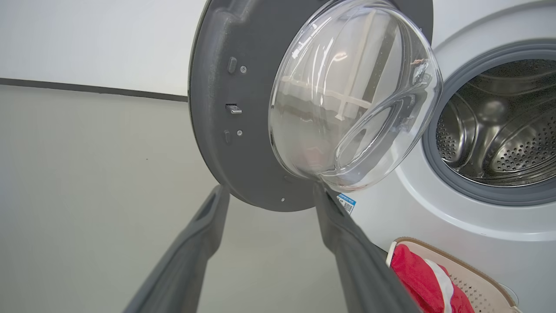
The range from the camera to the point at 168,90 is 125 cm.
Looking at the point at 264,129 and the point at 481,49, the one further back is the point at 481,49.
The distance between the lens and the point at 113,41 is 111 cm.
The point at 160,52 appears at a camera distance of 115 cm.
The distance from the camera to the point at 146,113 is 115 cm.
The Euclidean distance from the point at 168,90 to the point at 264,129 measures 121 cm.
